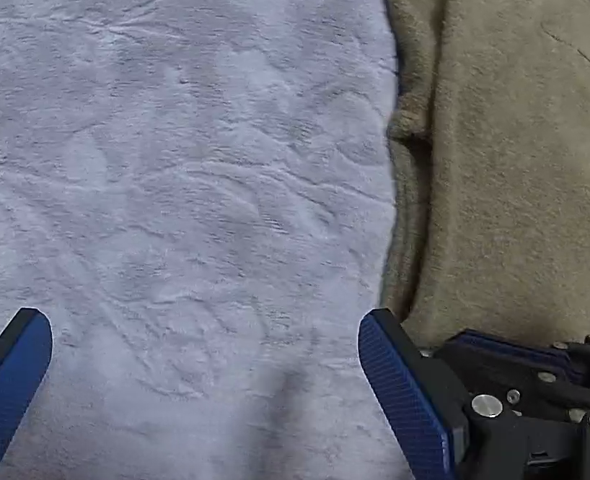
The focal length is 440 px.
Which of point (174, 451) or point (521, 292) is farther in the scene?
point (521, 292)

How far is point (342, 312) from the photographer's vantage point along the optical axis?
18.8cm

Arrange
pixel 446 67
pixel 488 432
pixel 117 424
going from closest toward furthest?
pixel 488 432, pixel 117 424, pixel 446 67

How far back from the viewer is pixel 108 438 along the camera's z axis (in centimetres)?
14.6

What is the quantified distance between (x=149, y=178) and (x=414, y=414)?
12.8cm

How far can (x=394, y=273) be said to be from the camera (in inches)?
7.84

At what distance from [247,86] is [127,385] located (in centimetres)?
13.4

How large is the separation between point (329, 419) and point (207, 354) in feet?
0.201

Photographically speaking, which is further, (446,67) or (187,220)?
(446,67)

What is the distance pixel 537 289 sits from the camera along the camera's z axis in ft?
0.753

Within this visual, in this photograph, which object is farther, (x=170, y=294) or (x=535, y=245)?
(x=535, y=245)

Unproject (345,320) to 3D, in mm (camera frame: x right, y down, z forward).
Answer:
(22, 34, 189)

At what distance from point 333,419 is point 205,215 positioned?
0.102 meters

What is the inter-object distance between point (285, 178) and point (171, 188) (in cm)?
4.9

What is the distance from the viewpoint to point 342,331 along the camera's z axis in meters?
0.188

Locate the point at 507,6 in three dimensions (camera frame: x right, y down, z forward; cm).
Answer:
(16.0, -15.5, 26.0)

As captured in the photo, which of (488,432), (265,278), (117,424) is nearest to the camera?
(488,432)

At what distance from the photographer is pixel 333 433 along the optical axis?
18.0 centimetres

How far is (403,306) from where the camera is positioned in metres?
0.199

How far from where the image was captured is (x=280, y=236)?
183 millimetres

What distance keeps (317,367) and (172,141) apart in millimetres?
111

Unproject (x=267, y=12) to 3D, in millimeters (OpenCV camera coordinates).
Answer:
(-10, -109, 194)

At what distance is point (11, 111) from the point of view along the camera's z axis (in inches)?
5.79
